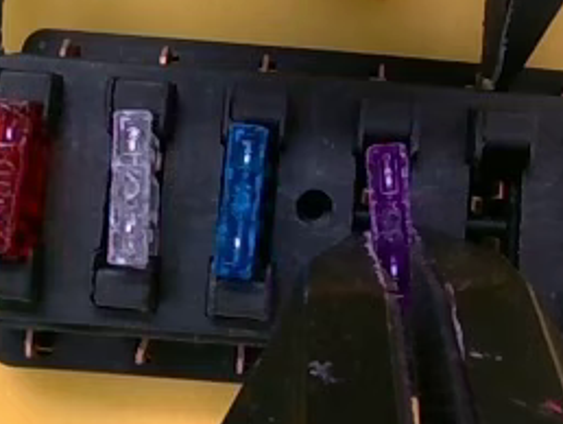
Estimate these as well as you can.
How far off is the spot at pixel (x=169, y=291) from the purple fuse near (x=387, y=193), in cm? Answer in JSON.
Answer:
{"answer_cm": 3.1}
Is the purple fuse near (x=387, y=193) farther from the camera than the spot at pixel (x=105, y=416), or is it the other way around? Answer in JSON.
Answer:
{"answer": "spot at pixel (x=105, y=416)"}
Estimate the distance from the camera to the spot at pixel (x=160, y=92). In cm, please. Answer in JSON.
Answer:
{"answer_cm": 11.0}
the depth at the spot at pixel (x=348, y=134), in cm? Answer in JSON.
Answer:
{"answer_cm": 11.1}
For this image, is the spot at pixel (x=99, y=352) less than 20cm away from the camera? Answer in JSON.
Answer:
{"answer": true}
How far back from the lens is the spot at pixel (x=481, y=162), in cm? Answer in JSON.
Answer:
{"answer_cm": 10.9}
